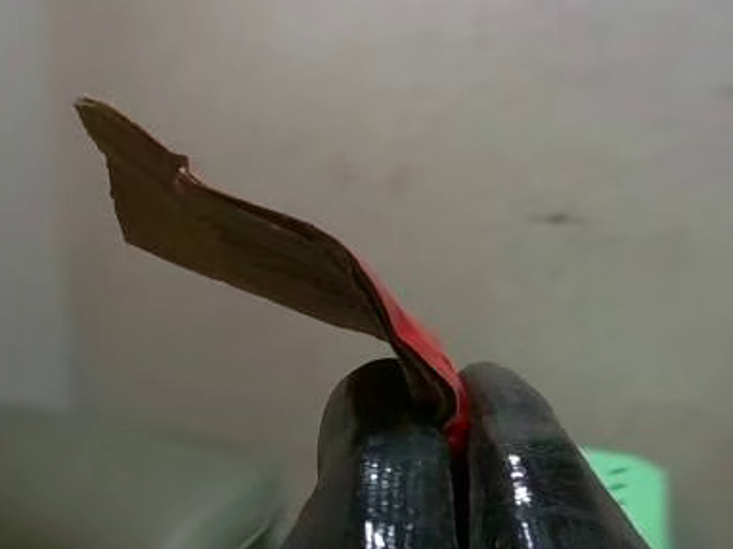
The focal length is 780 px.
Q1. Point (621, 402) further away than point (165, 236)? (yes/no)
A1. Yes

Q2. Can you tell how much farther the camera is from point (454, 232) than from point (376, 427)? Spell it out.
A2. Nine hundred thirty-four millimetres

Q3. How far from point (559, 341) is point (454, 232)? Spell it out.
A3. One hundred ninety-three millimetres

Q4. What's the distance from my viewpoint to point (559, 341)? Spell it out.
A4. Nine hundred forty-seven millimetres

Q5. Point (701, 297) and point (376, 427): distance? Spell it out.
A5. Eight hundred seventy-eight millimetres

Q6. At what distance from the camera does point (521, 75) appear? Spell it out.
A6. Nine hundred thirty-nine millimetres

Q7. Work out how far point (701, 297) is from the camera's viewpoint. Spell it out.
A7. Eight hundred sixty-seven millimetres

